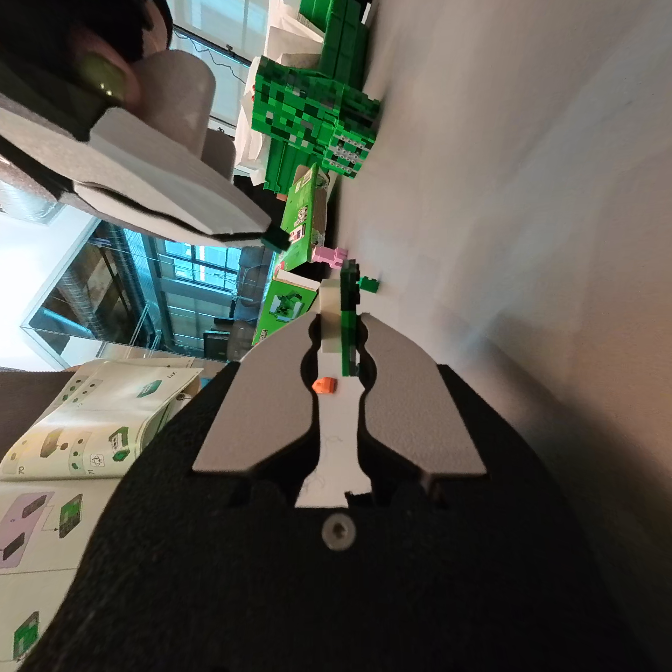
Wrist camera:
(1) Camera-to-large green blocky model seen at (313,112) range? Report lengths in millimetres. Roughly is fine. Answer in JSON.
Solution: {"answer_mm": 333}
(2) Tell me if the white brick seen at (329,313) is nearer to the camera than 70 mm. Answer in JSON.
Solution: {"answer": false}
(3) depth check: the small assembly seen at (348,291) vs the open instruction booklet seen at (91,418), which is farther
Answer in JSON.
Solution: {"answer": "open instruction booklet"}
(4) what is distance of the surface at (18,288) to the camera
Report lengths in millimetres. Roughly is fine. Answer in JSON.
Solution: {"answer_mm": 2293}
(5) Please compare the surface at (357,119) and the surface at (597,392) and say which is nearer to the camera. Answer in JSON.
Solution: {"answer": "surface at (597,392)"}
